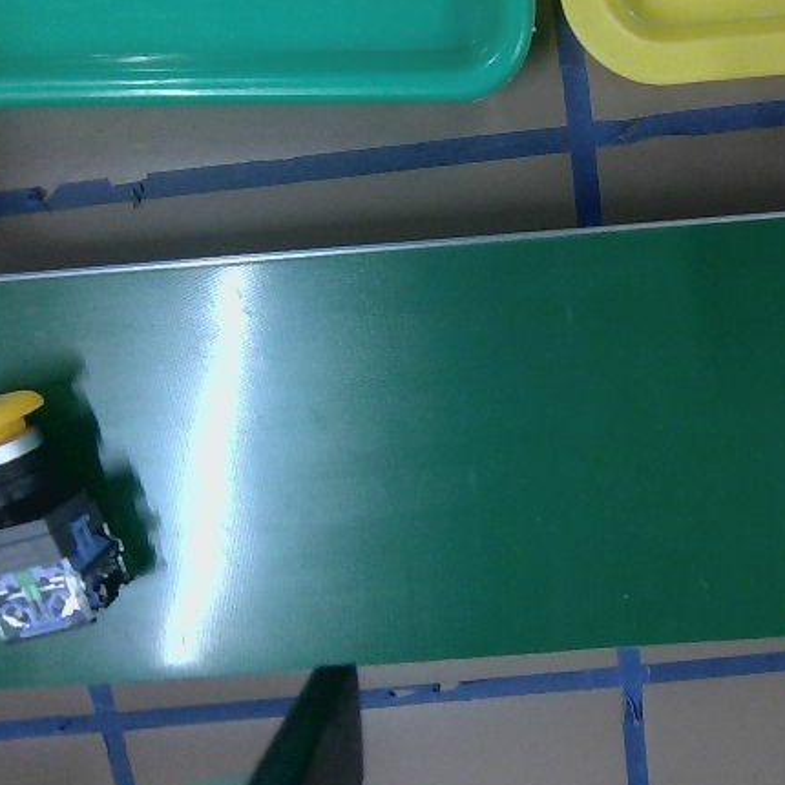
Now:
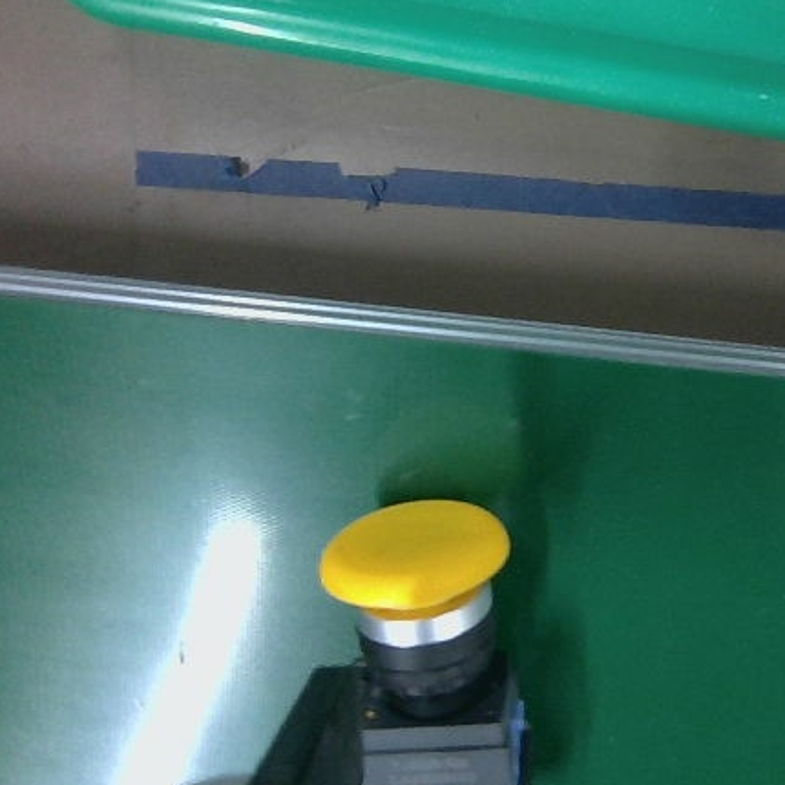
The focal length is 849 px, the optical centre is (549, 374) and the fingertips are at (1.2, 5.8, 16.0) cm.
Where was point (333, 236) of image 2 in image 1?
[107, 229]
